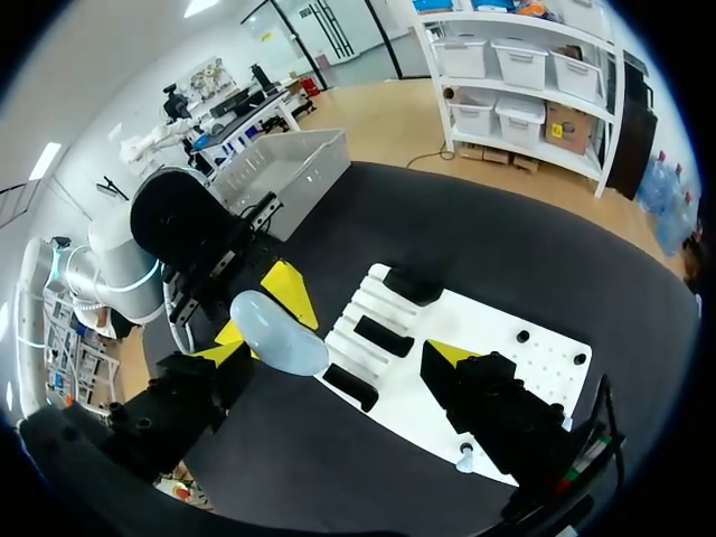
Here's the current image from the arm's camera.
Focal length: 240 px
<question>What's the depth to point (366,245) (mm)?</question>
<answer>~328 mm</answer>
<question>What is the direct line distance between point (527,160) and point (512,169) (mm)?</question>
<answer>~133 mm</answer>
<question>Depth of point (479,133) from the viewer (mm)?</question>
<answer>~1195 mm</answer>
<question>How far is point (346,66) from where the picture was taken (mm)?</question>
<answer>~2918 mm</answer>
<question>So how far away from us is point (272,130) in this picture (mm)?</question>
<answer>~3201 mm</answer>
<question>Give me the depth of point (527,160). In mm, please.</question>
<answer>~1088 mm</answer>
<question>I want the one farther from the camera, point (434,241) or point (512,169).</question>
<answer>point (512,169)</answer>
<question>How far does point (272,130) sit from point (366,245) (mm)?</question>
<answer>~3709 mm</answer>
